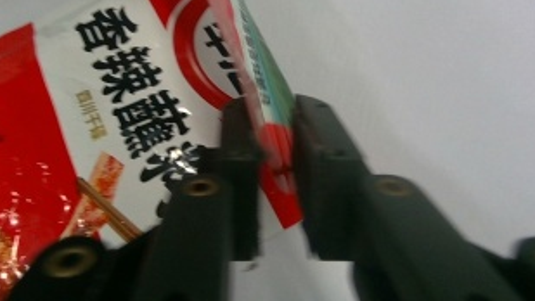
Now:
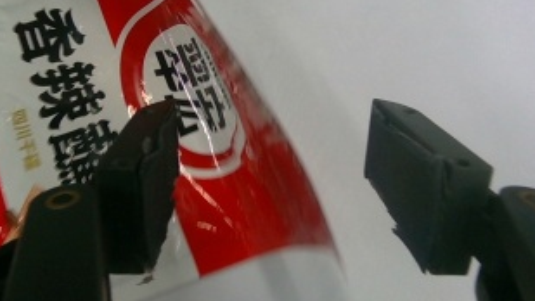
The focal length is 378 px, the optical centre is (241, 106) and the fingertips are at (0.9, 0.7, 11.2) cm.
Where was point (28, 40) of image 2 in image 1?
[88, 36]
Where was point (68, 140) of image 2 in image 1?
[131, 111]
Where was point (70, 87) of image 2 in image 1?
[128, 67]
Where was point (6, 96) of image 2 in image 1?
[71, 81]
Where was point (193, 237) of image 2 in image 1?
[271, 195]
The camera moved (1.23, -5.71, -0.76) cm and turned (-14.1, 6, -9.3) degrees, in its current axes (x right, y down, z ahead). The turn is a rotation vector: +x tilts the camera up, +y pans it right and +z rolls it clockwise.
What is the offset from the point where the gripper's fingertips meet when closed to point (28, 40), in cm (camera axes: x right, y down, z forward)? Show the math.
Match in image 1: (88, 36)
Lens distortion: small
Without the rotation = (88, 36) rotated by (14.1, -6, 9.3) degrees = (46, -105)
Shift in y = -105 - 40 = -145 px
Pixels from centre = -105 - 106 = -211 px
Depth = (focal length · move down - pixels from centre · move ahead) / shift = (378 · (-5.71) - (-211) · (-0.76)) / (-145) = (-2158.38 - 160.36) / (-145) = -2318.74 / (-145) = 16.0 cm
Right of the camera = (x - centre x) · depth / focal length = (28 - 241) · 16.0 / 378 = -9.0 cm
Down from the camera = (y - centre y) · depth / focal length = (40 - 106) · 16.0 / 378 = -2.8 cm
Offset = (right, down, depth) - fingertips = (-9.0, -2.8, 16.0) - (0.9, 0.7, 11.2) = (-9.9, -3.5, 4.8) cm
Between the fingers? no
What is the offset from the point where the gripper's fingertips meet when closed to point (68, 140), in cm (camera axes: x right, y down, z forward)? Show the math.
Match in image 1: (131, 111)
Lens distortion: small
Without the rotation = (131, 111) rotated by (14.1, -6, 9.3) degrees = (90, -8)
Shift in y = -8 - 140 = -148 px
Pixels from centre = -8 - 106 = -114 px
Depth = (focal length · move down - pixels from centre · move ahead) / shift = (378 · (-5.71) - (-114) · (-0.76)) / (-148) = (-2158.38 - 86.64) / (-148) = -2245.02 / (-148) = 15.2 cm
Right of the camera = (x - centre x) · depth / focal length = (68 - 241) · 15.2 / 378 = -7.0 cm
Down from the camera = (y - centre y) · depth / focal length = (140 - 106) · 15.2 / 378 = 1.4 cm
Offset = (right, down, depth) - fingertips = (-7.0, 1.4, 15.2) - (0.9, 0.7, 11.2) = (-7.9, 0.7, 4.0) cm
Between the fingers? no
